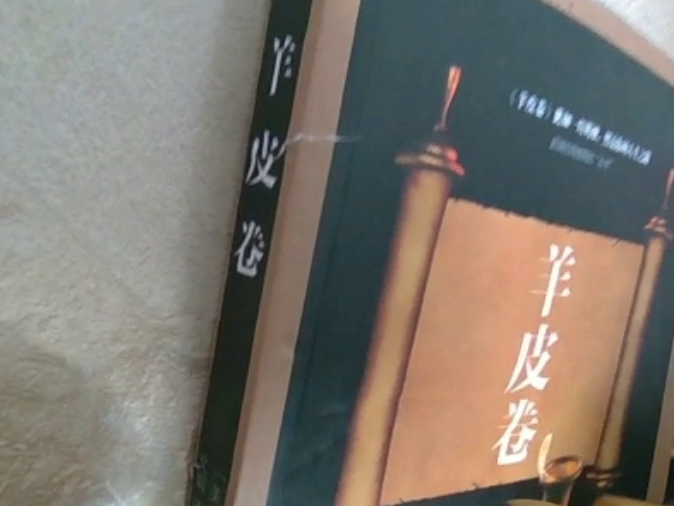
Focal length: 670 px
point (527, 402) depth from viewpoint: 14 cm
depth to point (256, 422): 10 cm
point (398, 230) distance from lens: 11 cm
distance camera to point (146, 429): 10 cm
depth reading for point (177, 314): 10 cm
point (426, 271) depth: 11 cm
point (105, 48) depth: 9 cm
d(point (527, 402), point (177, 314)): 8 cm
